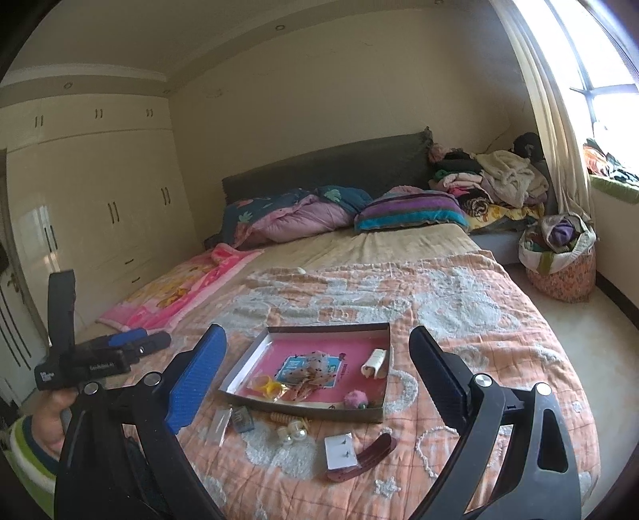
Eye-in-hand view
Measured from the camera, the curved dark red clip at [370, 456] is 25 cm away.
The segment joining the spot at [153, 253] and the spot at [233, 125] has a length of 169 cm.
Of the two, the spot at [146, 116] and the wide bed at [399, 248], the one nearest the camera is the wide bed at [399, 248].
